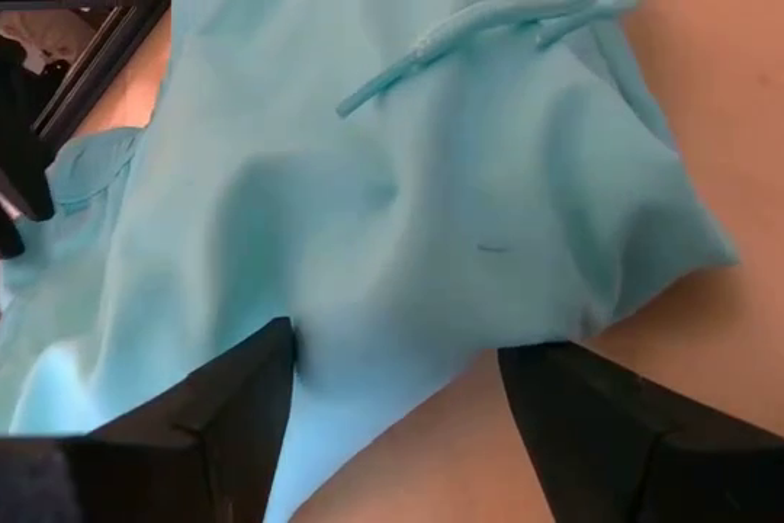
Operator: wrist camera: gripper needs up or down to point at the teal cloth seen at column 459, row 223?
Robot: up
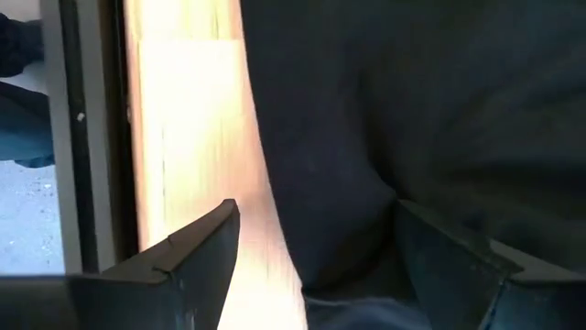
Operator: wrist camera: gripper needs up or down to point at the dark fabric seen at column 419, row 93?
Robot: up
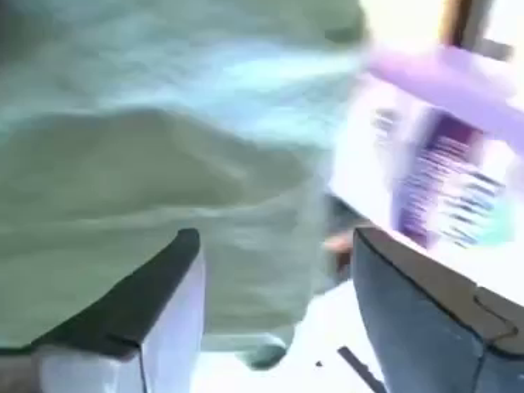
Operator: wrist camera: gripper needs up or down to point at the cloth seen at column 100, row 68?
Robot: up
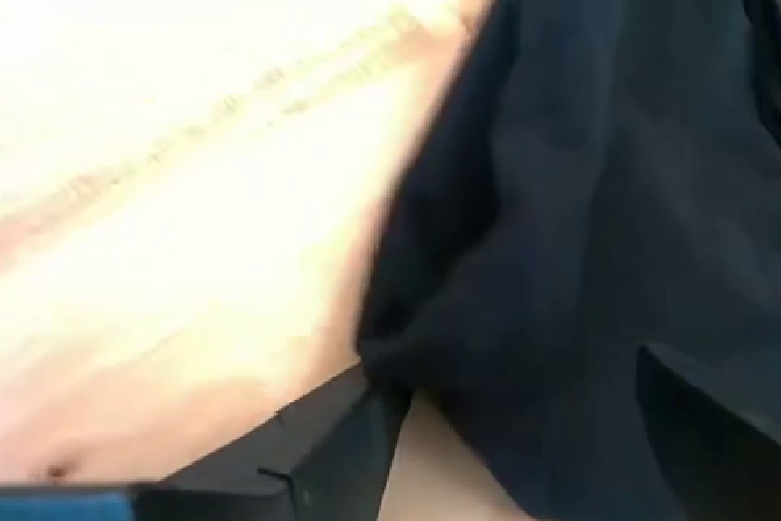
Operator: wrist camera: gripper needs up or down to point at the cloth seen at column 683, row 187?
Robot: up
